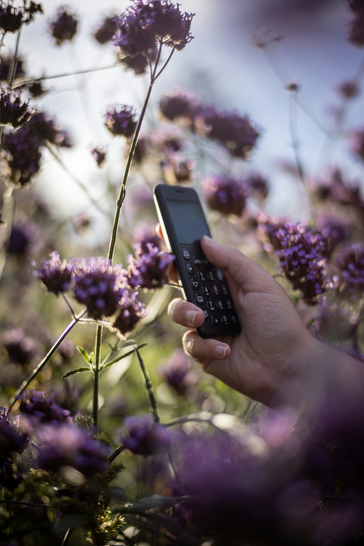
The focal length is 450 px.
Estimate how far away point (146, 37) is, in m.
0.26
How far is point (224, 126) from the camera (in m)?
0.47
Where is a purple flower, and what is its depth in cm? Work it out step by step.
Position in the image: (302, 261)
Opposite edges: (290, 222), (316, 302)
Size in pixels = √((316 − 290)² + (302 − 222)²) = 84 px
Physical size ≈ 5.9 cm
Distance from the camera = focal length × physical size / size in pixels = 450 × 5.9 / 84 = 31.6 cm
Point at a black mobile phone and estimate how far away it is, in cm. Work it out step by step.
Position in the image: (193, 259)
Opposite edges: (166, 185), (224, 335)
Size in pixels = √((224 − 166)² + (335 − 185)²) = 161 px
Physical size ≈ 12.4 cm
Distance from the camera = focal length × physical size / size in pixels = 450 × 12.4 / 161 = 34.7 cm
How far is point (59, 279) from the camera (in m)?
0.26
